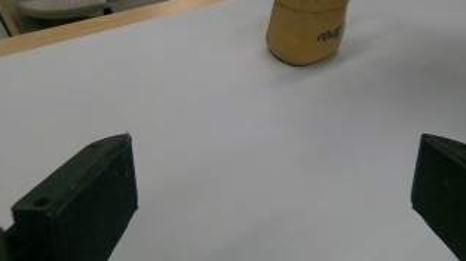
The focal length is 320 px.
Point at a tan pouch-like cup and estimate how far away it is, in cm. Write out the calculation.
Pixel: (306, 22)
Edge pixels: (271, 9), (342, 24)
Size in the image = sqrt((342 - 271)**2 + (24 - 9)**2) = 73 px
True size ~ 7.4 cm
Distance from the camera = focal length * true size / size in the image = 320 * 7.4 / 73 = 32.4 cm
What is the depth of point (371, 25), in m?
0.421
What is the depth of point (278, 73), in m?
0.337
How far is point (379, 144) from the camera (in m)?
0.262
